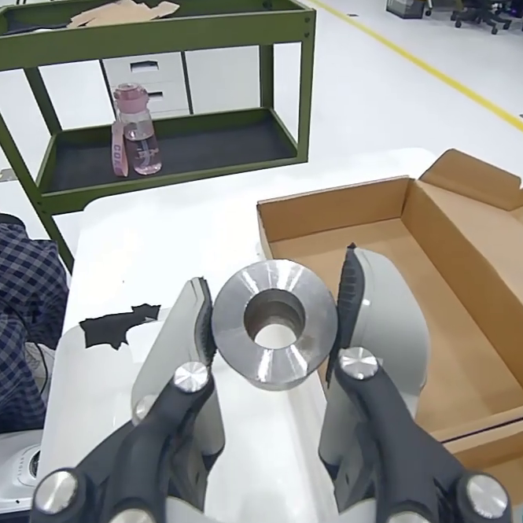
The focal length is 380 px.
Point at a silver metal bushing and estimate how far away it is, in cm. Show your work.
Position in the image: (278, 291)
Edges: (230, 366), (319, 277)
Apparent span = √((319 − 230)² + (366 − 277)²) = 126 px
Actual span ≈ 3.8 cm
Depth = focal length × actual span / apparent span = 380 × 3.8 / 126 = 11.5 cm
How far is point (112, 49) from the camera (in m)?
0.666
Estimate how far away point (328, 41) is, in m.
3.086
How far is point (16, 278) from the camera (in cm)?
63.2
